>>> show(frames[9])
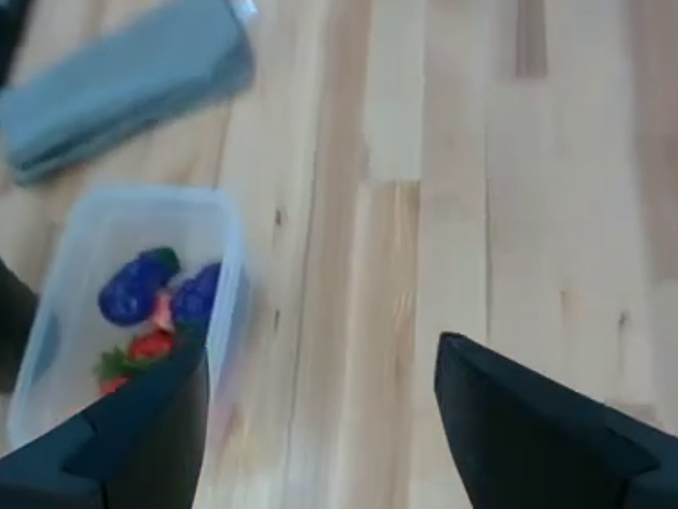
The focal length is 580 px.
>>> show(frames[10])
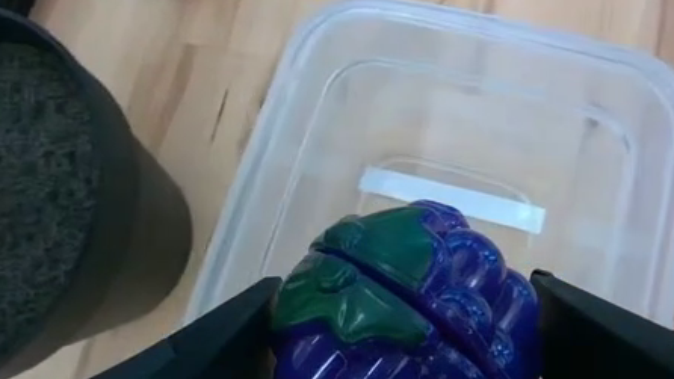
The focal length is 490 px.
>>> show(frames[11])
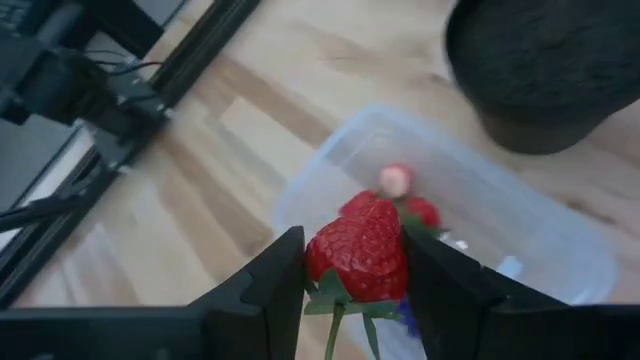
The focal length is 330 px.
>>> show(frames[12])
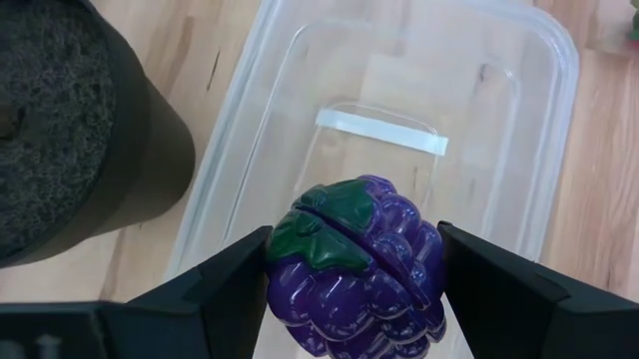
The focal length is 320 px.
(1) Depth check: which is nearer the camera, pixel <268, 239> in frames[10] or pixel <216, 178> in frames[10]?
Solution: Pretty sure it's pixel <268, 239> in frames[10].
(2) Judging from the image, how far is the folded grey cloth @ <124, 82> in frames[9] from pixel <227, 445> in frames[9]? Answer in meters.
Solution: Around 0.322 meters, point to point.
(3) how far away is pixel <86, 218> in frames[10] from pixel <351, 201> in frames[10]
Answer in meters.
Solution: About 0.115 meters apart.
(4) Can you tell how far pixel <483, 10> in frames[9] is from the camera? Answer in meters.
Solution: I'd say 0.473 meters.
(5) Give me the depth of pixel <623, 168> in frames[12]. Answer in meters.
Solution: 0.191 meters, roughly.
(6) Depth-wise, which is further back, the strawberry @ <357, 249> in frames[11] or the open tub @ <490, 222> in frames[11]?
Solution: The farther one is the open tub.
